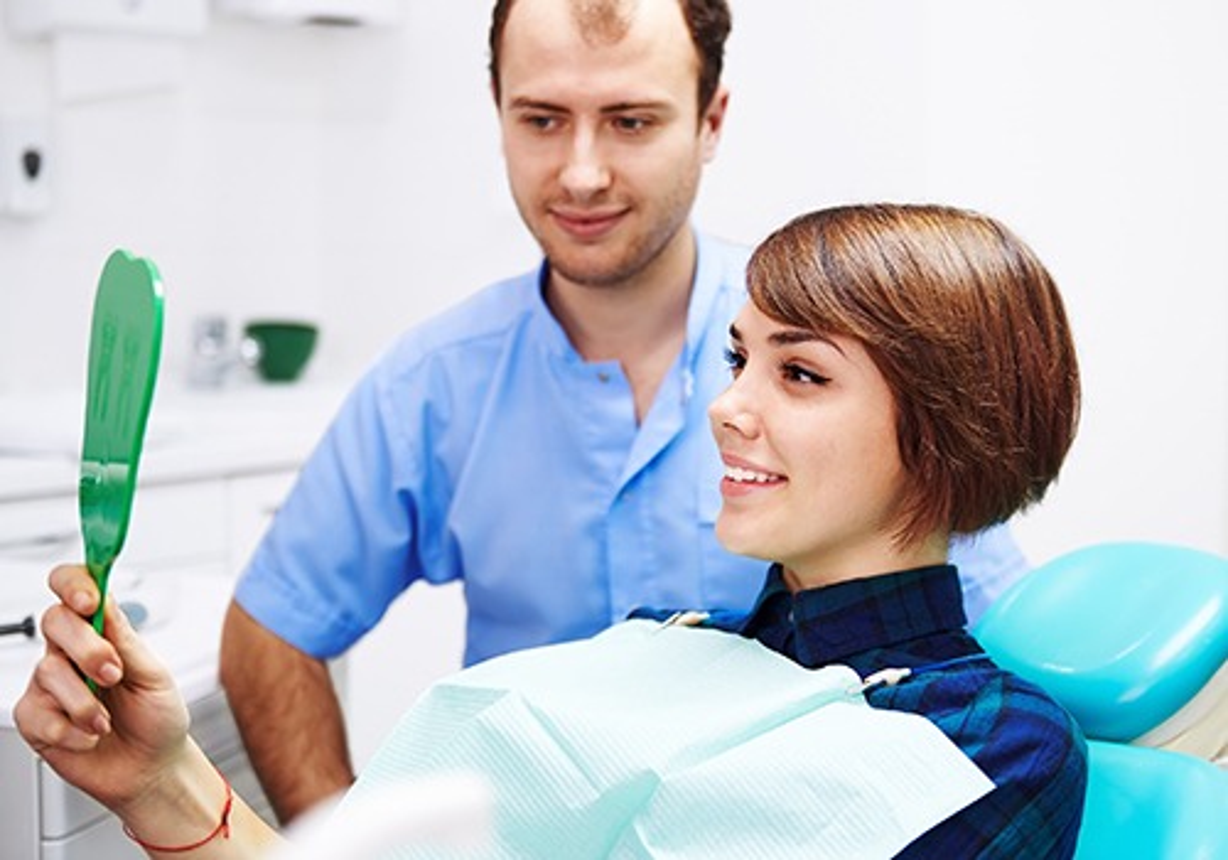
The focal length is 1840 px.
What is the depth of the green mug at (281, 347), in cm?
342.2
